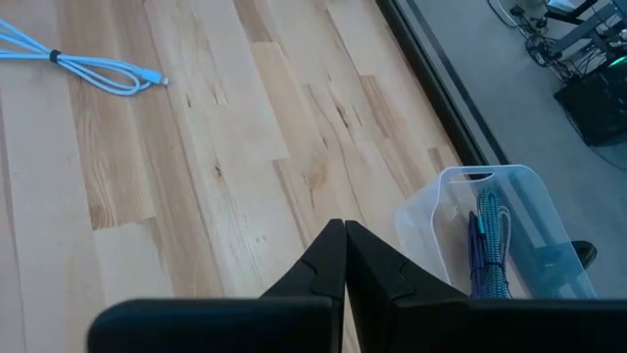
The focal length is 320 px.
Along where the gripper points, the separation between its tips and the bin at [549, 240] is 0.19 metres.
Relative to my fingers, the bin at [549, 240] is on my right.
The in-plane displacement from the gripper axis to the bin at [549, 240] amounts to 0.24 metres right and 0.12 metres down.
